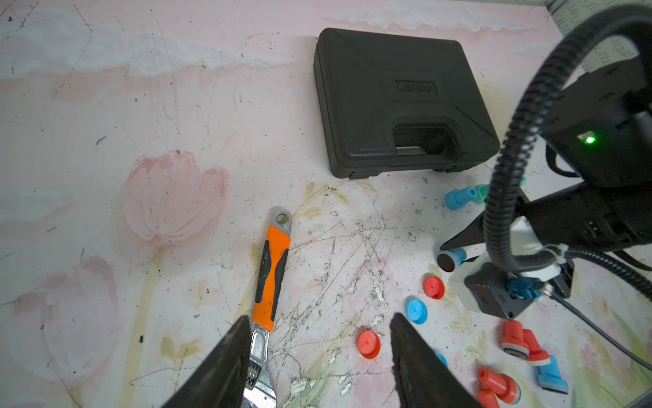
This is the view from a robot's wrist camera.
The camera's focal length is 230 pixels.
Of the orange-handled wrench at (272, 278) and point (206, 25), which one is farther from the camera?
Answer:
Point (206, 25).
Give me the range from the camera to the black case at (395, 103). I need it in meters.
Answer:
0.288 m.
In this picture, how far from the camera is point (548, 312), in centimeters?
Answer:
32.3 cm.
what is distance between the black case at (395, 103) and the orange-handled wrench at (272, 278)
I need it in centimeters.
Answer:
24.6 cm.
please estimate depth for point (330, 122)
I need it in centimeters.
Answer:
28.1 cm.
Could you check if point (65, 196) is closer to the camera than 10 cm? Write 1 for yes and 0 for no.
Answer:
0
